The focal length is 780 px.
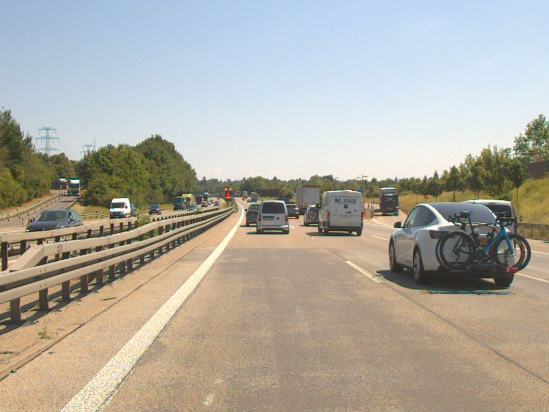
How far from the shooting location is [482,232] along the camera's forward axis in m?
14.0

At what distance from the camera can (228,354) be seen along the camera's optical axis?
7.95 meters

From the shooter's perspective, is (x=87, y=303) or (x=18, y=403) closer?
(x=18, y=403)

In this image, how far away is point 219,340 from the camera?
28.6 feet

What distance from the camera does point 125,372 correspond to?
7076mm

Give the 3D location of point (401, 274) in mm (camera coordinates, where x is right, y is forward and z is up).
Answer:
(2813, 17238, -1451)

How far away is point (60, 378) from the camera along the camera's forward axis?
22.6ft

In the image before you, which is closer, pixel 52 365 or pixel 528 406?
pixel 528 406

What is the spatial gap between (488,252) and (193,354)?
7341mm

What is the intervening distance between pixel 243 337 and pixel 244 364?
1572 mm

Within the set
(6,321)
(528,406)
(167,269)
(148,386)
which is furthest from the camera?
(167,269)

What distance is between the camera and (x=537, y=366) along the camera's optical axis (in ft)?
24.1

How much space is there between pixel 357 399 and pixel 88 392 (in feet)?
7.14

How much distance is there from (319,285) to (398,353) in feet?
23.1

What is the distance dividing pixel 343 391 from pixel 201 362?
5.38 feet

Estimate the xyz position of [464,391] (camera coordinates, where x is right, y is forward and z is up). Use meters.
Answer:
(1.58, 6.47, -1.46)

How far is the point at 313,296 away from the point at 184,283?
11.0 feet

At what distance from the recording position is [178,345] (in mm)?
8441

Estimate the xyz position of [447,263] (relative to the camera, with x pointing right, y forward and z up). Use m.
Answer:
(3.17, 14.25, -1.01)

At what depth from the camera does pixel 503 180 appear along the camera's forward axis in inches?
2564

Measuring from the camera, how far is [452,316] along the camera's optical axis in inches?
427

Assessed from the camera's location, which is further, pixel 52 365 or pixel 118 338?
pixel 118 338

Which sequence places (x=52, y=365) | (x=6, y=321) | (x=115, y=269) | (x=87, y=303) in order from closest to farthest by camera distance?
(x=52, y=365), (x=6, y=321), (x=87, y=303), (x=115, y=269)
